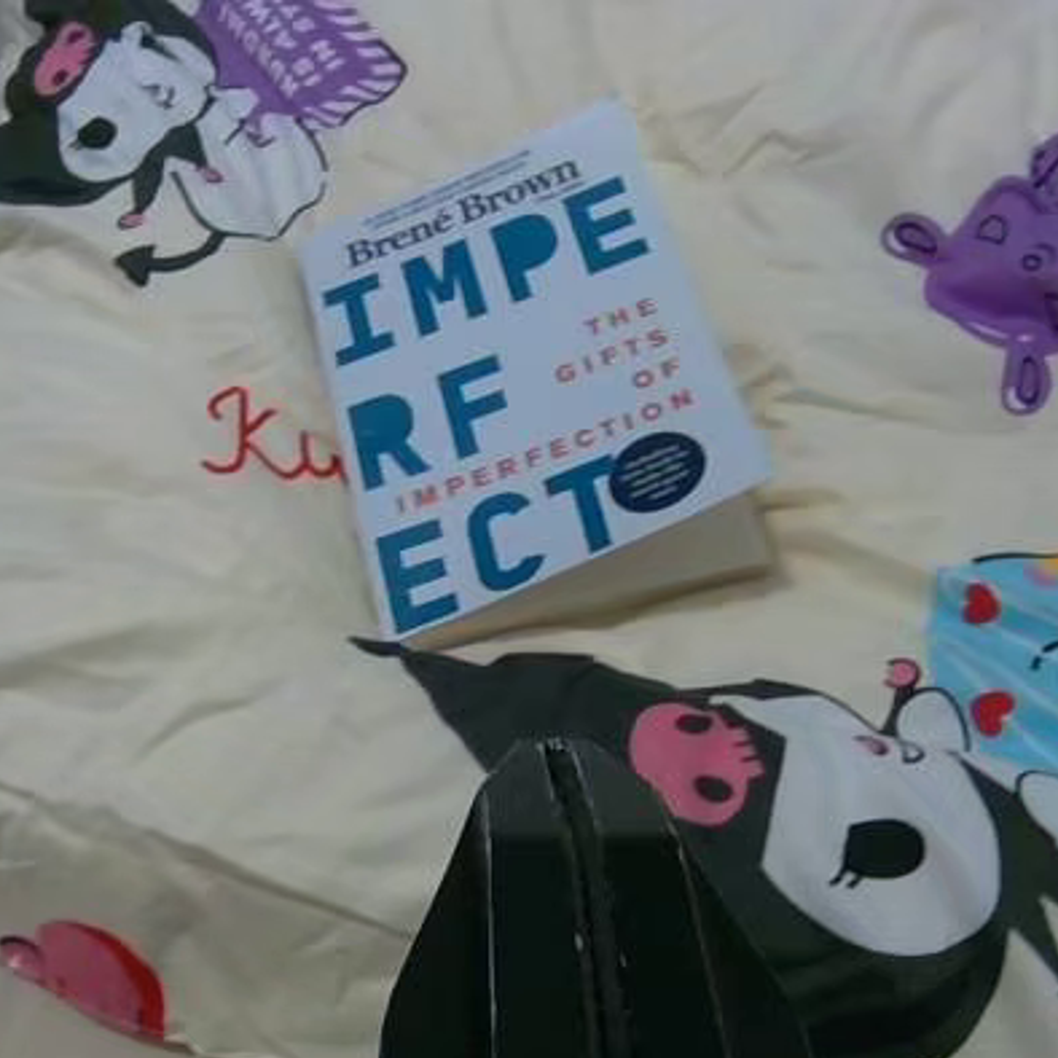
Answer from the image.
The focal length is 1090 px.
| estimated width of the book | 13.9 centimeters |
| the book camera range | 40.3 centimeters |
